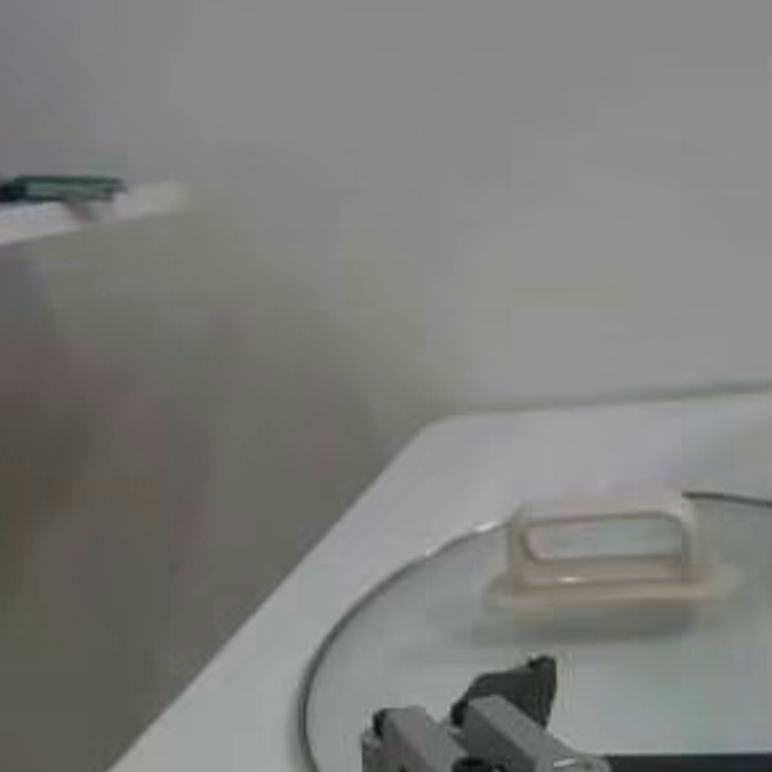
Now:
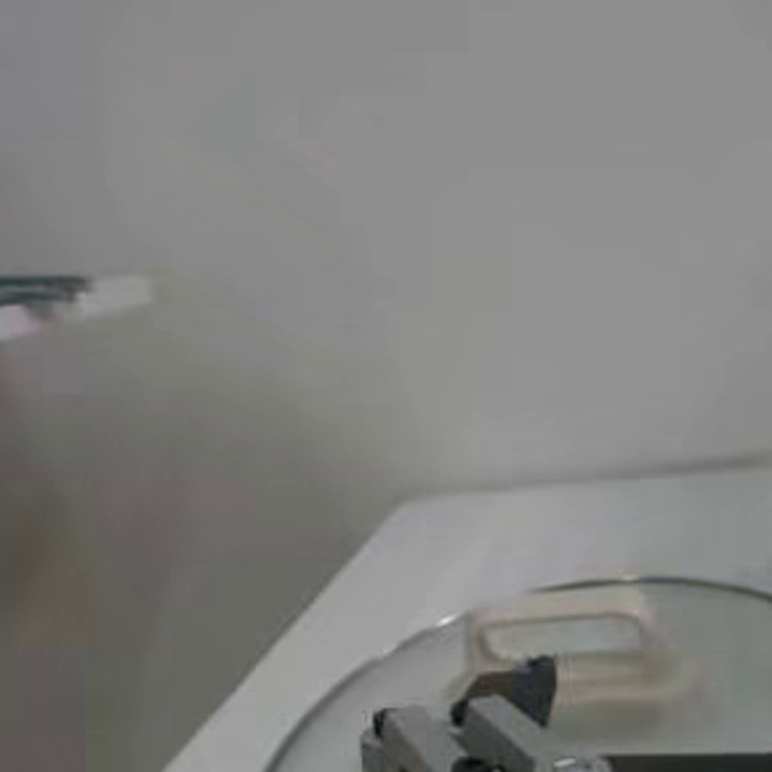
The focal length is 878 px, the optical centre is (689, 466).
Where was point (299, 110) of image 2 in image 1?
[333, 17]
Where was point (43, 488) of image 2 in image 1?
[80, 400]
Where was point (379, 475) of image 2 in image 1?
[410, 393]
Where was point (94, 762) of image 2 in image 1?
[132, 671]
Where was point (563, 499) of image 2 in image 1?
[593, 419]
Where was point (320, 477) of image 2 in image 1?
[352, 395]
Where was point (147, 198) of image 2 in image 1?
[180, 107]
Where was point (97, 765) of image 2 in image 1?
[135, 673]
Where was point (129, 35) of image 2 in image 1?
out of view
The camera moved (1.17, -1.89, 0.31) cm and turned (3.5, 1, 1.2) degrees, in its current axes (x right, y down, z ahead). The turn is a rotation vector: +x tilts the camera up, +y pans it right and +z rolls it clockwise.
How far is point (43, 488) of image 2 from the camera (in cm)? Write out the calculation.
Match in image 1: (80, 400)
Lens distortion: too large to triangulate
Estimated depth ≈ 74.0 cm
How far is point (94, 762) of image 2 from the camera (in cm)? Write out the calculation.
Match in image 1: (132, 671)
Lens distortion: too large to triangulate
Estimated depth ≈ 83.3 cm
